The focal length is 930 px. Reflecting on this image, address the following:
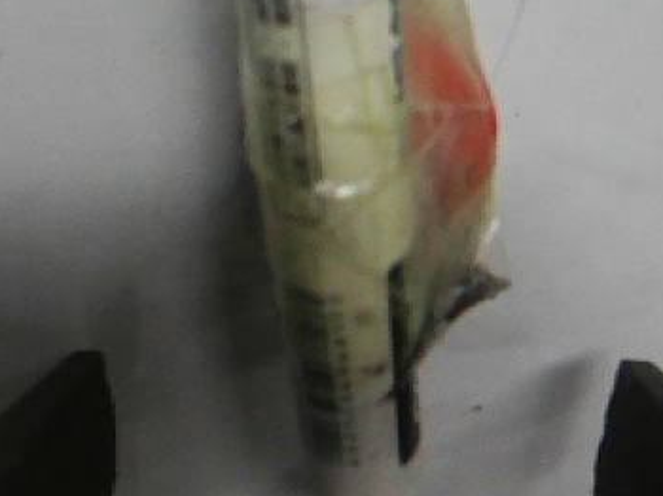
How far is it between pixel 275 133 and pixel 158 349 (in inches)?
2.01

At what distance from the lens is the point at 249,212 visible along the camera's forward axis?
0.391 ft

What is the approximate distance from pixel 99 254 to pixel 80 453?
0.090ft

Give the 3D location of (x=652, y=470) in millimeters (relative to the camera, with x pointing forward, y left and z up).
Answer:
(100, -34, -23)

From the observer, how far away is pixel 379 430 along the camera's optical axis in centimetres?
10.6

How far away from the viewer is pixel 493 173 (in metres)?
0.108

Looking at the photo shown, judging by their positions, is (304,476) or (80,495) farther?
(304,476)

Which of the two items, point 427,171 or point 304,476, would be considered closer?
point 427,171

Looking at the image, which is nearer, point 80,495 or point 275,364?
point 80,495

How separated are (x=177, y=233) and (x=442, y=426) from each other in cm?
5.1

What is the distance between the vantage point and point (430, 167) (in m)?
0.097

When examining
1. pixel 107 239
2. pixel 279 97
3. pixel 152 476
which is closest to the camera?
pixel 279 97

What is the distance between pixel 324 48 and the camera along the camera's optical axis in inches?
3.23

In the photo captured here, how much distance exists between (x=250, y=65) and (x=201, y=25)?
0.87 inches

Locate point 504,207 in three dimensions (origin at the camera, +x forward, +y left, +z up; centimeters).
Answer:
(12.1, -2.3, 0.5)

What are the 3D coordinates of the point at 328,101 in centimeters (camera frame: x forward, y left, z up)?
(8.5, 0.0, 1.3)

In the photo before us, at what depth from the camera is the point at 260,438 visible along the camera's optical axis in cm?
13.9

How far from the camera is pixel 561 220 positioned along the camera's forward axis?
0.123 m

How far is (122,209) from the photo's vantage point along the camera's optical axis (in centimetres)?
11.7

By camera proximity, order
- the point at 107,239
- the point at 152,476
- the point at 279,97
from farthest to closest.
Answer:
the point at 152,476, the point at 107,239, the point at 279,97

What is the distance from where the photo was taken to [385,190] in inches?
3.57

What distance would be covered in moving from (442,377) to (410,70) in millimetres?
58
